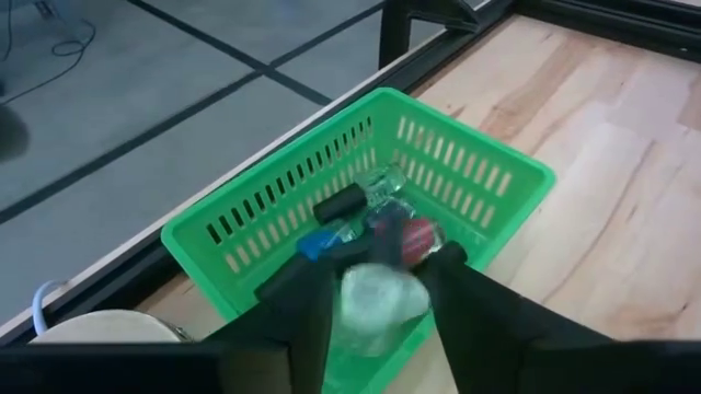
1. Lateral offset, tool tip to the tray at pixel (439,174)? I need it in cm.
Right 4.3 cm.
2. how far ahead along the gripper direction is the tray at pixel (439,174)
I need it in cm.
11.4 cm.
